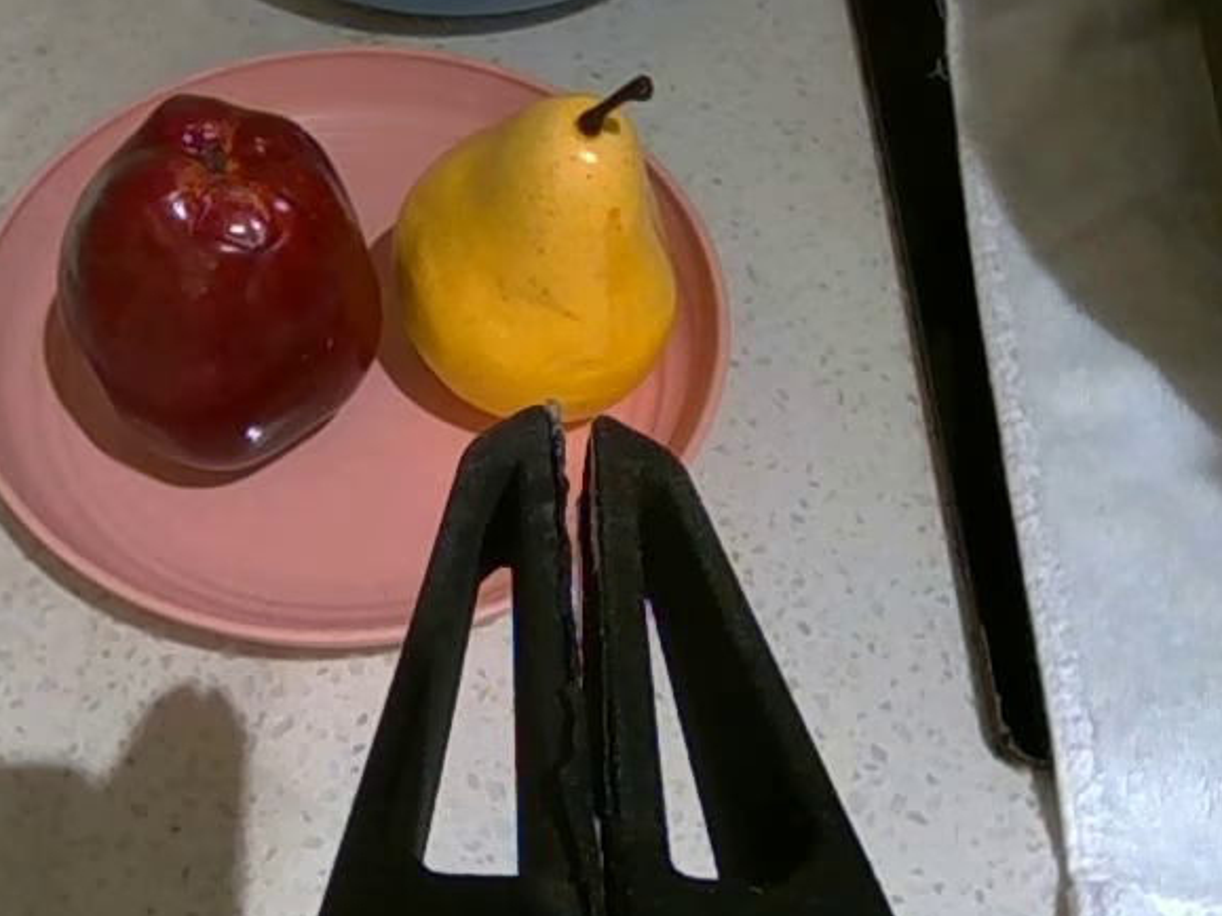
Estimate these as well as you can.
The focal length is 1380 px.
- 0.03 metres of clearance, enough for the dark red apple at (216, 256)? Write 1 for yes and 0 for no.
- 0
